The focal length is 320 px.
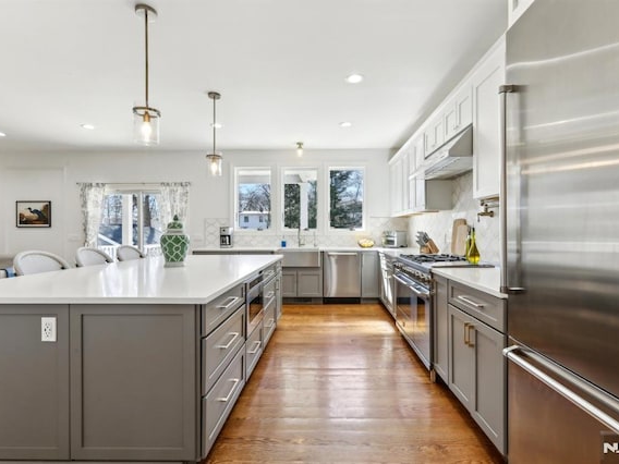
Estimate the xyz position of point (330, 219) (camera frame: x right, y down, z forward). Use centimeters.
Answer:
(40, -23, 597)

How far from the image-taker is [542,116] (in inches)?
39.4

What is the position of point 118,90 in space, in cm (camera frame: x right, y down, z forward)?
(-200, -148, 347)

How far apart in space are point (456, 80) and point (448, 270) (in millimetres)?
2017

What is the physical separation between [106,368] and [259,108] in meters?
3.23

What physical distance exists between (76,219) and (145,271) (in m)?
4.97

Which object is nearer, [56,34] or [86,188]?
[56,34]

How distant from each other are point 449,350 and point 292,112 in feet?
10.5

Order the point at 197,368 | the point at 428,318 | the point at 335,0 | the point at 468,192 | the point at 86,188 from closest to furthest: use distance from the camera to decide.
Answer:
the point at 197,368 < the point at 335,0 < the point at 428,318 < the point at 468,192 < the point at 86,188

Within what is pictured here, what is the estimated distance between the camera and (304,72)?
3013mm

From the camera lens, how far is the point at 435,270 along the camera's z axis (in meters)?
2.29

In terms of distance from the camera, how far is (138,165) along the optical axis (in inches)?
242

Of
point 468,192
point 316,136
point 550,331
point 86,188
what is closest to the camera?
point 550,331

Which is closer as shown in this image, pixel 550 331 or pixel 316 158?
pixel 550 331

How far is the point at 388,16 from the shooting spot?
7.27 ft

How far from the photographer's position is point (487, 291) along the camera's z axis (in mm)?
1564

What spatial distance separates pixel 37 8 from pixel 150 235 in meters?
4.48

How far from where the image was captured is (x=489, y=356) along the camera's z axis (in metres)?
1.59

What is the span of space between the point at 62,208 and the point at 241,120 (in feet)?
14.0

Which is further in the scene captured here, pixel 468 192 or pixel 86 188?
pixel 86 188

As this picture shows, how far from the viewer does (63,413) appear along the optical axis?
1.47 meters

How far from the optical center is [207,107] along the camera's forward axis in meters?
3.91

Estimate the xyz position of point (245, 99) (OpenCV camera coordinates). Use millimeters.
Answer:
(-706, -1484, 3658)
